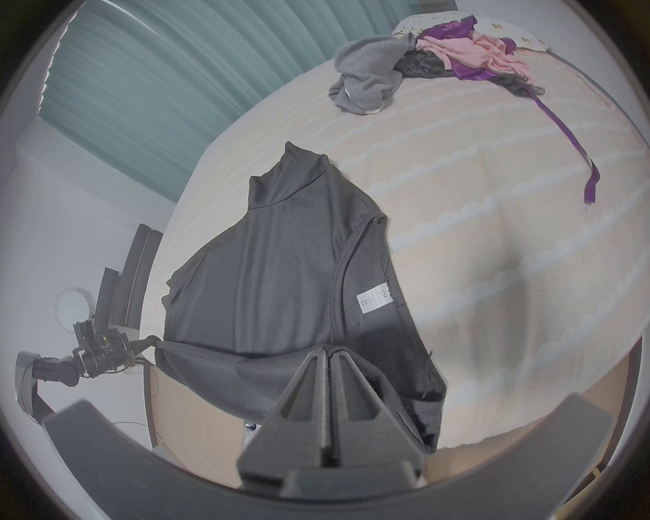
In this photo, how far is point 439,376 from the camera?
0.377 feet

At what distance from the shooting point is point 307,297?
0.198 meters

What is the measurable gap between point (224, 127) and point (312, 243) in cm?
178.8

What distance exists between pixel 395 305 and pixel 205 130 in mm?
2013

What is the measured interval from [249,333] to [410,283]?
8.23 inches

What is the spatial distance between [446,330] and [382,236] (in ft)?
0.364

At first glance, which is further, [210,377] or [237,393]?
[210,377]

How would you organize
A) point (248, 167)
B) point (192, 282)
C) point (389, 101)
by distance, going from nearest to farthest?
1. point (389, 101)
2. point (192, 282)
3. point (248, 167)

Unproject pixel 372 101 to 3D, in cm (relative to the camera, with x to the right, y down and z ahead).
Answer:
(8.4, -28.3, 24.5)

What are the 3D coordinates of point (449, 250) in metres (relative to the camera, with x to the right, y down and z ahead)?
(0.119, -0.009, 0.148)

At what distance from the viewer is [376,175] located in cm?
21.8

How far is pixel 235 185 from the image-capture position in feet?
1.406

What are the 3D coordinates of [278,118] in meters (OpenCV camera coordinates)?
(-0.159, -0.485, 0.498)

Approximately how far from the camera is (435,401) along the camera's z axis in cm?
10.0

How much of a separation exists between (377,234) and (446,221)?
0.074 m

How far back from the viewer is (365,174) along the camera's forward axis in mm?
227

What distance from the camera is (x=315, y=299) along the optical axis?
193 millimetres

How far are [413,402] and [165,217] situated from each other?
293.9 cm

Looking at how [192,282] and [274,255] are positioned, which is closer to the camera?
[274,255]

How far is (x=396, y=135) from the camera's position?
227 mm

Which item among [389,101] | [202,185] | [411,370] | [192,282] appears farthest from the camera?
[202,185]

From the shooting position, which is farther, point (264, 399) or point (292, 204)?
point (292, 204)

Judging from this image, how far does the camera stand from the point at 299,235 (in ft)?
0.779
